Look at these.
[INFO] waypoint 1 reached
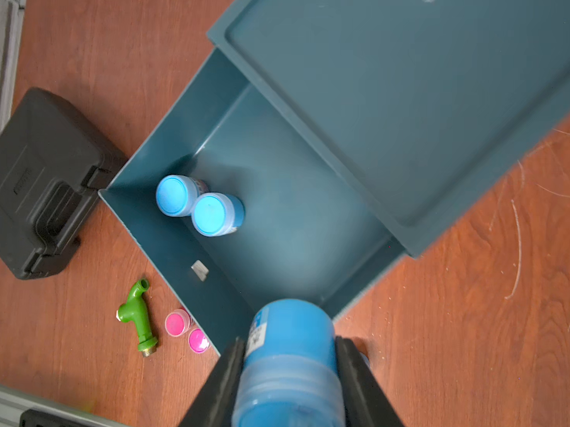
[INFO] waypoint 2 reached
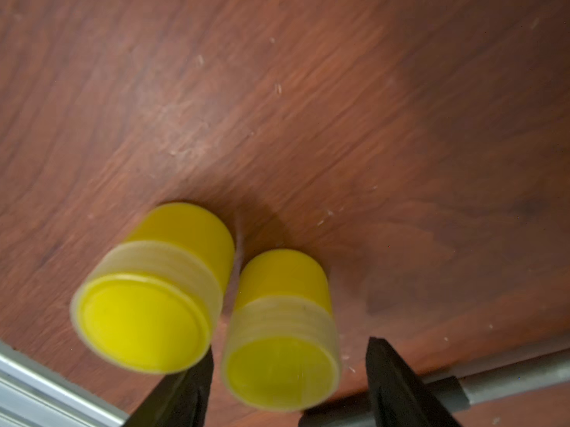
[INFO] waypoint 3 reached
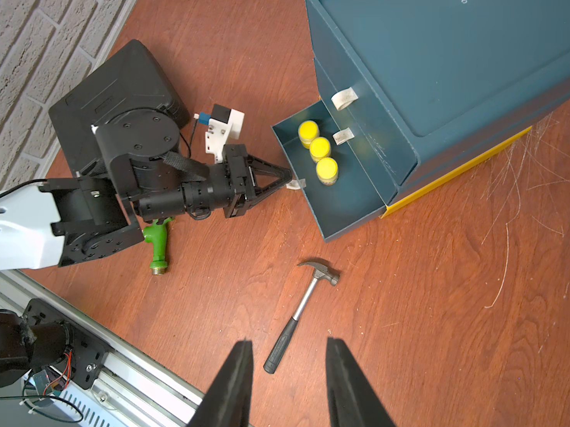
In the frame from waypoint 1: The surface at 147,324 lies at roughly 41.0 cm from the camera.
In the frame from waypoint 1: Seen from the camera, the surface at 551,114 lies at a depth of 12.8 cm.
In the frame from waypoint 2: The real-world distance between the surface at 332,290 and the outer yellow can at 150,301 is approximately 6.3 cm.
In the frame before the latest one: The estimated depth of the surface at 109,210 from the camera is 8.7 cm.
